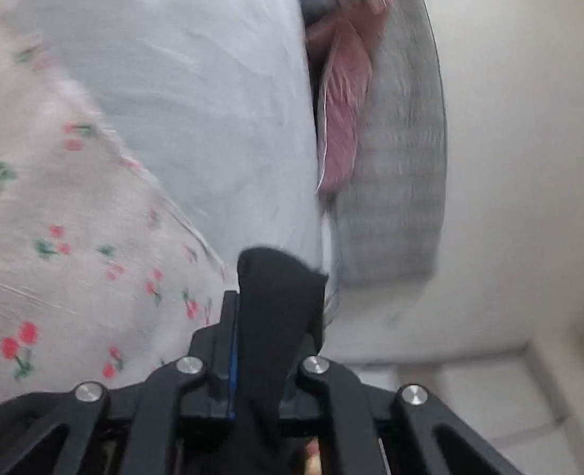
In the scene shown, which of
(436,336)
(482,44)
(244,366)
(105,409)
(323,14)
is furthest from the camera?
(436,336)

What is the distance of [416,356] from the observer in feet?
6.416

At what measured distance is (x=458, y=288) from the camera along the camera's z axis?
70.81 inches

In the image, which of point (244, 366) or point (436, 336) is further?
point (436, 336)

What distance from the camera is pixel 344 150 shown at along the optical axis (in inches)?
48.92

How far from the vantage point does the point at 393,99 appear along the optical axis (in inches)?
57.24

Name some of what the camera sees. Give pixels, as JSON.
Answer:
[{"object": "grey bedsheet", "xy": [183, 72]}]

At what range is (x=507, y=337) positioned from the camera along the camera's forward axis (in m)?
1.916

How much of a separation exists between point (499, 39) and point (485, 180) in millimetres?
859

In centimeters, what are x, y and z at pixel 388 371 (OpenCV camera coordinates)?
(62.7, 84.6, 188.7)

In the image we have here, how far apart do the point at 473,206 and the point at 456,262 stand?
0.336 meters

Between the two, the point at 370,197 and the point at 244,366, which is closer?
the point at 244,366

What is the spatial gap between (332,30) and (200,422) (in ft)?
4.089

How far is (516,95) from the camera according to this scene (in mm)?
1442

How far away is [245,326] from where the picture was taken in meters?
0.101

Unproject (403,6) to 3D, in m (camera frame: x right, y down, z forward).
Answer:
(0.618, -1.162, 1.292)

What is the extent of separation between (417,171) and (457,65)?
2.168ft

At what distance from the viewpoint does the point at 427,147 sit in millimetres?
1519
